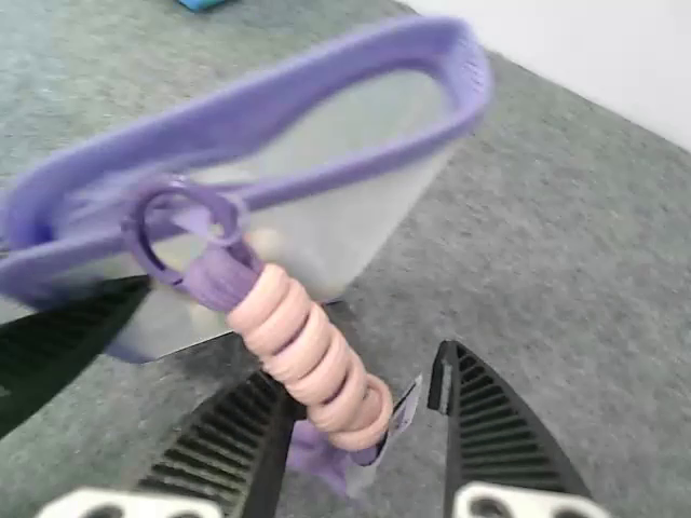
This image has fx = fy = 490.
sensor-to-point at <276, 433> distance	9.3 centimeters
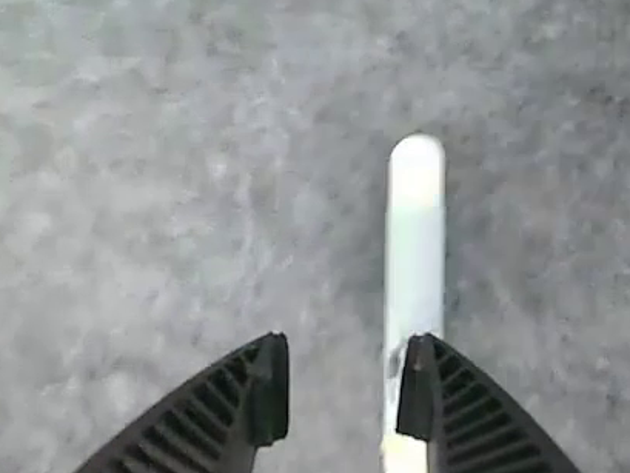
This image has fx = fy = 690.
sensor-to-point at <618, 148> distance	15.3 centimeters
